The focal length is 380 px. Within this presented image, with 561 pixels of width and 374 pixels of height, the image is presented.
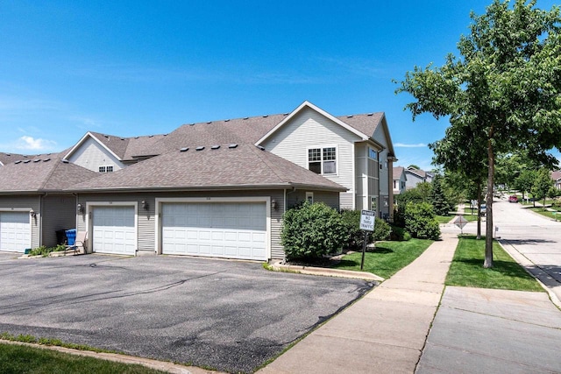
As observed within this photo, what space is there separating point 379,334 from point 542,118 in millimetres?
8306

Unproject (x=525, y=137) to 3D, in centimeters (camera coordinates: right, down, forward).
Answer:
(783, -160, 1199)

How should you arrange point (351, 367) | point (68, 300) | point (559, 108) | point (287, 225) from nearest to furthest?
point (351, 367), point (68, 300), point (559, 108), point (287, 225)

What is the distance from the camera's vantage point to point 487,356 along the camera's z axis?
5.71m

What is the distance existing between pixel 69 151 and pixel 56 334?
98.5 feet

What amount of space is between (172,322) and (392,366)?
420 centimetres

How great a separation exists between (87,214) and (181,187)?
6238mm

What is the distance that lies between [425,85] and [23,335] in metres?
12.9

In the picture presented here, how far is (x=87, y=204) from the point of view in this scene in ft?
61.1

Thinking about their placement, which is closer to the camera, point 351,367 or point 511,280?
point 351,367

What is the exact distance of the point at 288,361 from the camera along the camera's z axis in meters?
5.45

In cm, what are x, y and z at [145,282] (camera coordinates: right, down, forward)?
(-408, 288, 1131)

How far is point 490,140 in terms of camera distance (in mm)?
12594

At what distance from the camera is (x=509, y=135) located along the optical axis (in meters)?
12.6

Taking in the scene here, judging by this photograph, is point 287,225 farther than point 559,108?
Yes

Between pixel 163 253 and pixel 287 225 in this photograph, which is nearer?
pixel 287 225

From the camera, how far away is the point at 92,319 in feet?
24.8

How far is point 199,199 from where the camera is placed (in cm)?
1611

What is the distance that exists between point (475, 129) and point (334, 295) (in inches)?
298

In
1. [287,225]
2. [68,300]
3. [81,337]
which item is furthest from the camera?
[287,225]

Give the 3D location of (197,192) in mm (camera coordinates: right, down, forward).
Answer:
(-3579, 227, 16219)

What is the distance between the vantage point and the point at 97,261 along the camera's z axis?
15.9 m

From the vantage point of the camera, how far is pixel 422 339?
6.41 metres
